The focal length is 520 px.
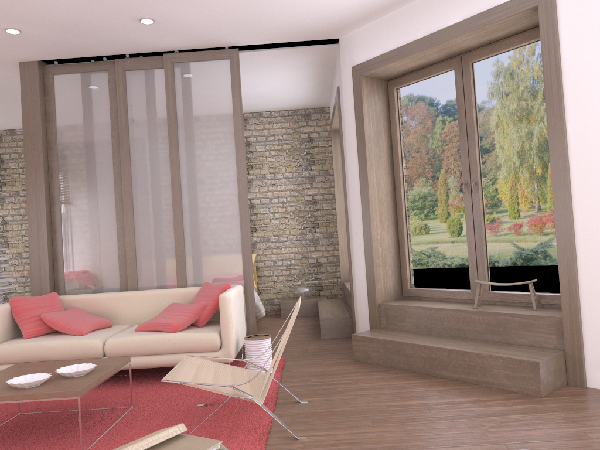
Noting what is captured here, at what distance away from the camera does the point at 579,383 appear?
3662 mm

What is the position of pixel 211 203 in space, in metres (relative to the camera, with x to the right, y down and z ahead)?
(-0.93, -0.22, 5.46)

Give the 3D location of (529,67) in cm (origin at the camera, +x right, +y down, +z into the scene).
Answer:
(188, -130, 427)

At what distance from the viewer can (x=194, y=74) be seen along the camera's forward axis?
550 cm

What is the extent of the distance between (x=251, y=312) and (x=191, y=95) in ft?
7.77

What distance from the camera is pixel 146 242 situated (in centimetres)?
552

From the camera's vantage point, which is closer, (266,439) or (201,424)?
(266,439)

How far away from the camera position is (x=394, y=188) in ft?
17.7

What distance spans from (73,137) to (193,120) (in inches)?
52.3

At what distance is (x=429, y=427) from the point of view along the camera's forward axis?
3.10 metres

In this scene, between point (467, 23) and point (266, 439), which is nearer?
point (266, 439)

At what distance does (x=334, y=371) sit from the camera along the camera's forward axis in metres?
4.53

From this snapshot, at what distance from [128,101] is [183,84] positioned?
0.63 metres

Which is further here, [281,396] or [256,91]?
[256,91]

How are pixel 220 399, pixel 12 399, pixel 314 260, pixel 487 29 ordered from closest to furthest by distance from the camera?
pixel 12 399, pixel 220 399, pixel 487 29, pixel 314 260

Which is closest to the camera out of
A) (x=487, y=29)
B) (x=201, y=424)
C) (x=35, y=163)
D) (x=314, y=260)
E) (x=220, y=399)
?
(x=201, y=424)

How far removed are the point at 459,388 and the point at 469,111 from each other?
2419mm

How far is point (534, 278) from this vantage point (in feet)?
14.1

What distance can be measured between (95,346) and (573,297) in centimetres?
376

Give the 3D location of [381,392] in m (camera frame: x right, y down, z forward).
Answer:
(0.60, 1.24, 3.84)

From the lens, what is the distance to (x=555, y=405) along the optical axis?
333cm

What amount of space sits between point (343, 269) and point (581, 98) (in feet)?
15.3

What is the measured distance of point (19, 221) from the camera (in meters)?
8.37
